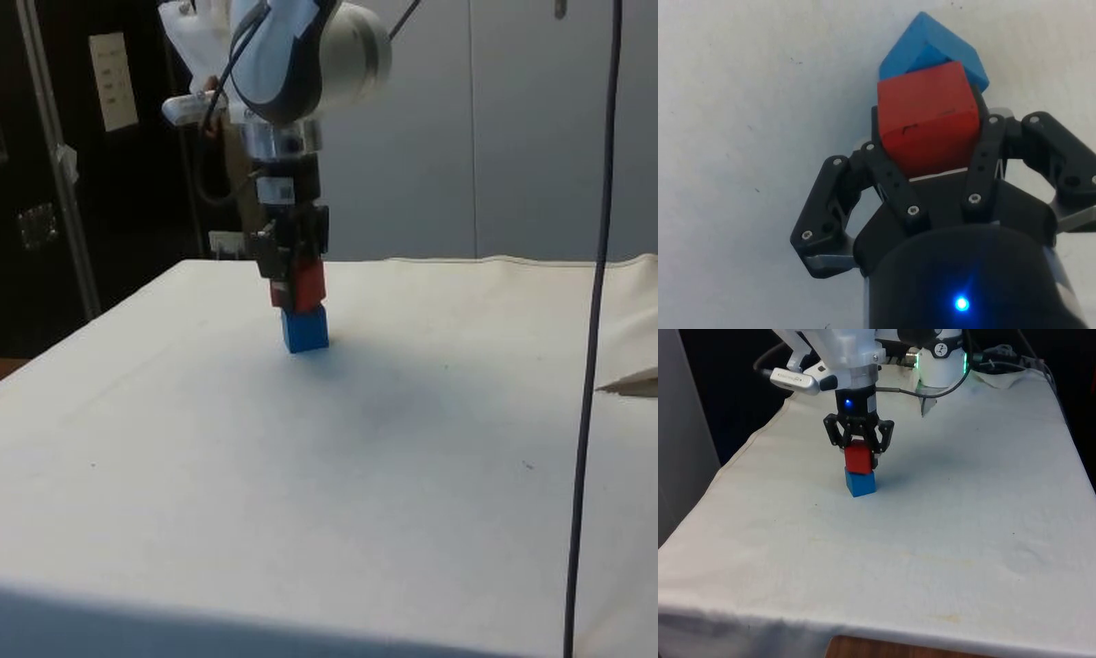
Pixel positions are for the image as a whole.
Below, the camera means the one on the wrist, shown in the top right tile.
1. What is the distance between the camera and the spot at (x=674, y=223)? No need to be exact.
41 centimetres
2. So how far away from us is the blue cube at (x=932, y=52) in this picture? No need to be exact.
24 centimetres
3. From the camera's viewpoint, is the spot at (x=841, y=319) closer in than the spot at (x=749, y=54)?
nope
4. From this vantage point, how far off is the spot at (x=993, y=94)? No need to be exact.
32 centimetres
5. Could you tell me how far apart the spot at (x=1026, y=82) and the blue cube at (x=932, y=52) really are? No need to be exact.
11 centimetres
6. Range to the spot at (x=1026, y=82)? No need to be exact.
31 centimetres
